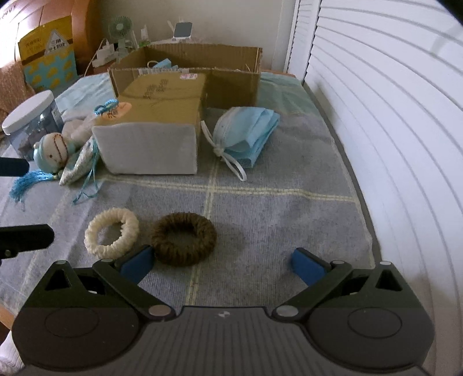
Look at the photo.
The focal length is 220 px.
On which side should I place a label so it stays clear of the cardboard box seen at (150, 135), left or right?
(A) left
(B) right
(B) right
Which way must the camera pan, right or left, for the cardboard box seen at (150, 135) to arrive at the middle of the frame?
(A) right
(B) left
(B) left
